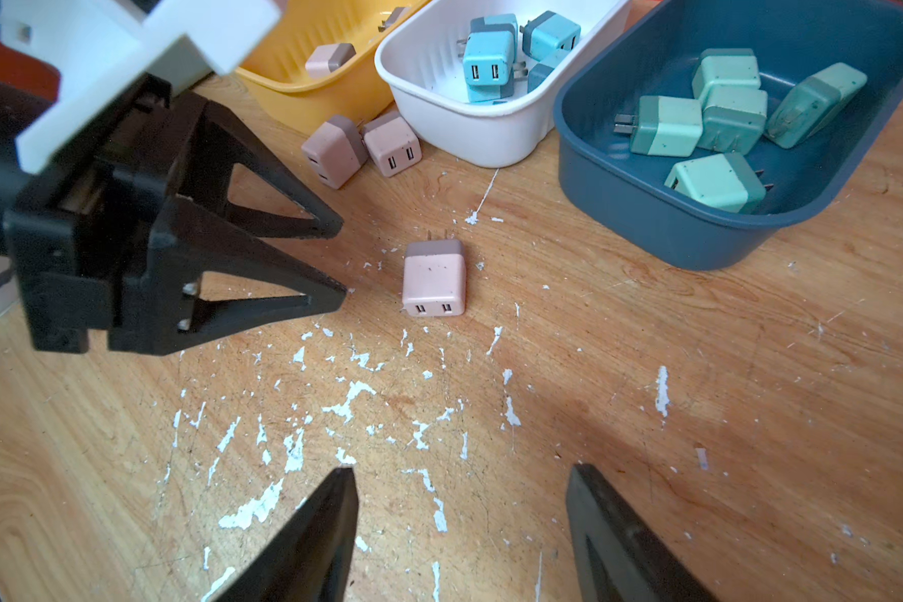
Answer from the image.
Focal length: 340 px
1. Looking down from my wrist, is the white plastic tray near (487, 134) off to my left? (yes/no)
No
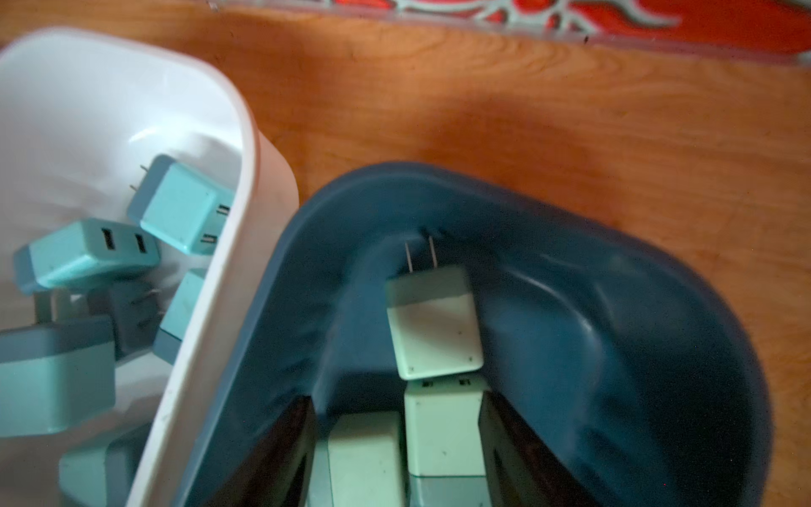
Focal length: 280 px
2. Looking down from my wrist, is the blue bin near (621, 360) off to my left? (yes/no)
No
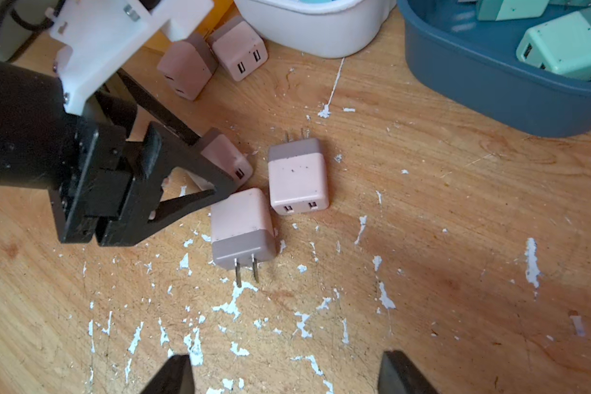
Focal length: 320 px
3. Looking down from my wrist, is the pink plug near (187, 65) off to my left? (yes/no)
Yes
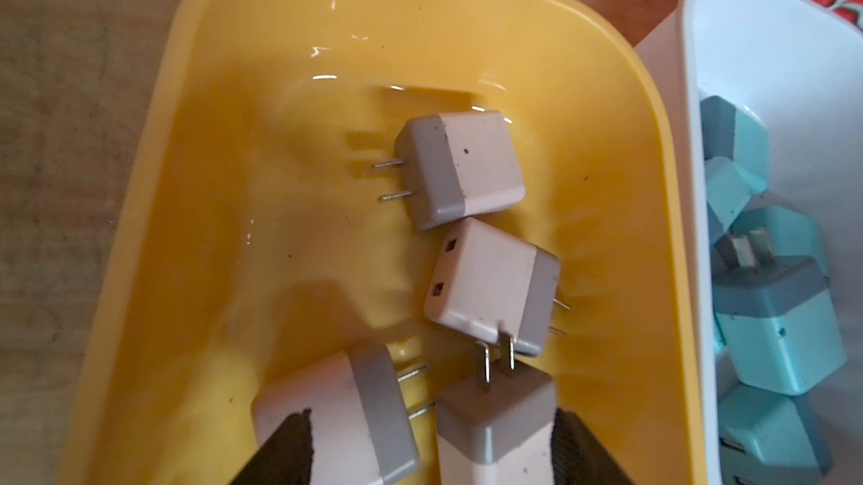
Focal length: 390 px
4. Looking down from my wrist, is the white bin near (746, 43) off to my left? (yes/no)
No
